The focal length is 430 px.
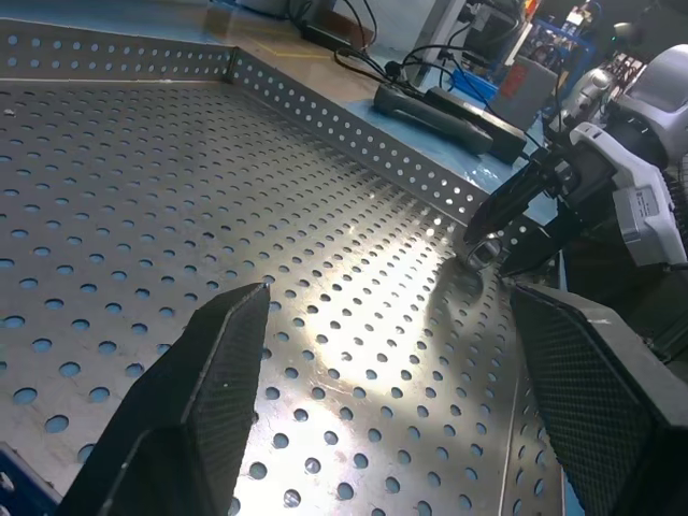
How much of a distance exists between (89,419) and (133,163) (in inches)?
7.21

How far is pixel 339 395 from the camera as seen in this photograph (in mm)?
186

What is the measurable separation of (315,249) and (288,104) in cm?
25.7

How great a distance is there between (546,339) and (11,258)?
0.20m

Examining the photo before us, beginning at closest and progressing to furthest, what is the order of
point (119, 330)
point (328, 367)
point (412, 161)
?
1. point (119, 330)
2. point (328, 367)
3. point (412, 161)

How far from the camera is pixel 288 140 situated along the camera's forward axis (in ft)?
1.36

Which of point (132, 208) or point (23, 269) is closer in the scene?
point (23, 269)

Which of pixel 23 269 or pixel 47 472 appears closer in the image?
pixel 47 472

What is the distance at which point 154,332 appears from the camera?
0.17m

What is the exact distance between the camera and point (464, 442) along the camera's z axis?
0.19m

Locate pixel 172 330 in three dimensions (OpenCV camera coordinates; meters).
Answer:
(-0.074, 0.029, 0.177)

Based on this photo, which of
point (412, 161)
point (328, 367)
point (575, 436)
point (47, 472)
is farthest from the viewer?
point (412, 161)

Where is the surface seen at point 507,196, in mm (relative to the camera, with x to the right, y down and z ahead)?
(123, -50, 322)

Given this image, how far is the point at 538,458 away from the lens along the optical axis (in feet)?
0.60

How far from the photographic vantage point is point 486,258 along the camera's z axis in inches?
13.08

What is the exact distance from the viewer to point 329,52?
952mm

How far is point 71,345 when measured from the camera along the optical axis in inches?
6.05

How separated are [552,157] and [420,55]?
2.049 ft

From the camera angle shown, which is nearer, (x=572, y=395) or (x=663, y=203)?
(x=572, y=395)

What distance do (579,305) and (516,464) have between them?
0.458ft

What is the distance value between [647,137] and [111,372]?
0.36 m

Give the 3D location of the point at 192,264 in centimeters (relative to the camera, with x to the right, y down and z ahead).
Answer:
(-7.9, 0.2, 21.5)

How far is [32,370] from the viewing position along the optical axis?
14.1 centimetres
